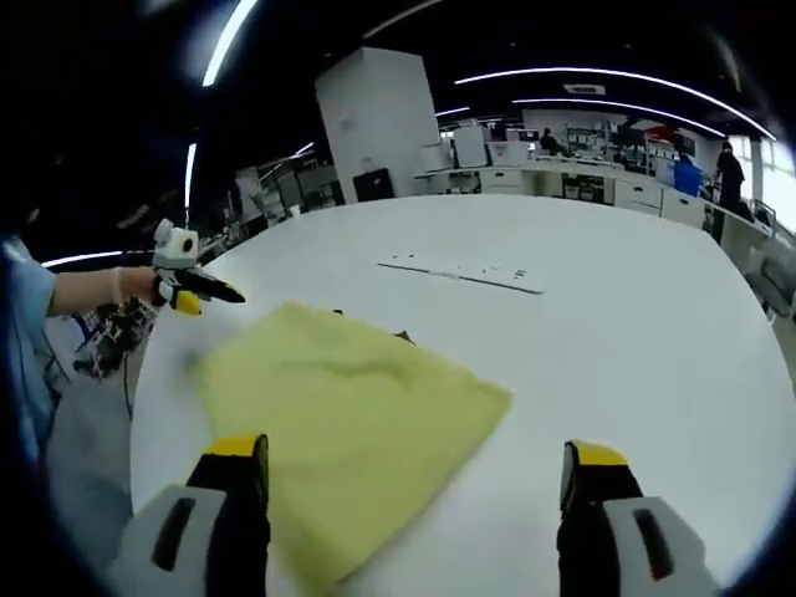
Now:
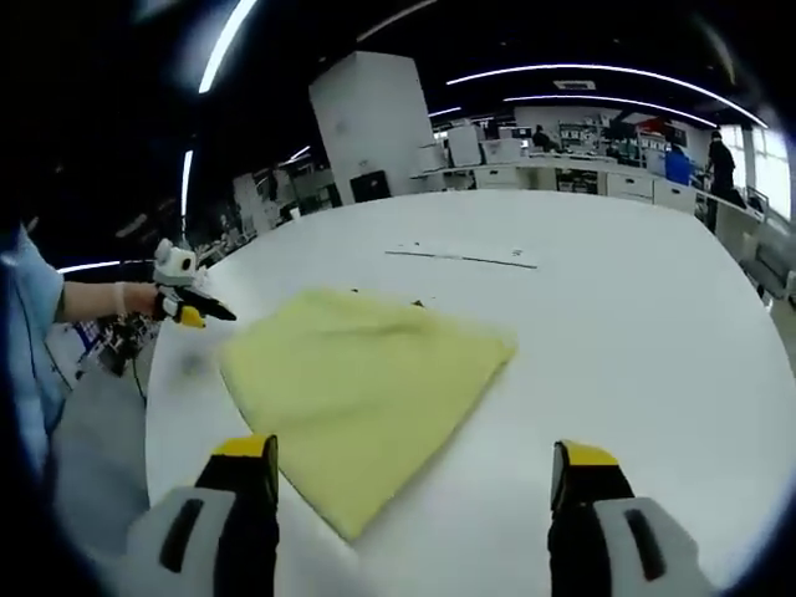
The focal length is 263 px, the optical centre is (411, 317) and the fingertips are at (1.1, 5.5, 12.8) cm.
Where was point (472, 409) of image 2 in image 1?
[465, 460]
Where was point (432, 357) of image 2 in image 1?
[419, 403]
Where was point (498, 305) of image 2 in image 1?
[494, 341]
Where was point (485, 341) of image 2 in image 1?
[477, 391]
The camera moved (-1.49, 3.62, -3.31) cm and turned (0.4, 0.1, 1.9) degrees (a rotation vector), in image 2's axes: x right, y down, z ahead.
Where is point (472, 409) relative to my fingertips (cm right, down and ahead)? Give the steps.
Match in image 1: (465, 460)
Lens distortion: too large to triangulate
Estimated depth ≈ 18.2 cm
Right of the camera ≈ 4.5 cm
Down from the camera ≈ 6.8 cm
Offset = (right, down, depth) − fingertips = (4.5, 6.8, 18.2) − (1.1, 5.5, 12.8) = (3.4, 1.3, 5.4) cm
Between the fingers? no
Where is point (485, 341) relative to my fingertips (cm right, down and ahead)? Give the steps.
Match in image 1: (477, 391)
Lens distortion: small
Corrected for the turn = (477, 391) rotated by (-0.4, -0.1, -1.9) degrees = (479, 391)
Parallax in y = 391 − 341 = 50 px
Pixels from centre = 391 − 317 = 74 px
Depth = (focal length × move down − pixels from centre × move ahead) ÷ parallax = (263 × 3.62 − 74 × (-3.31)) ÷ 50 = (952.06 − (-244.94)) ÷ 50 = 1197 ÷ 50 = 23.9 cm
Right of the camera ≈ 7.0 cm
Down from the camera ≈ 2.2 cm
Offset = (right, down, depth) − fingertips = (7.0, 2.2, 23.9) − (1.1, 5.5, 12.8) = (5.9, -3.3, 11.1) cm
Between the fingers? no
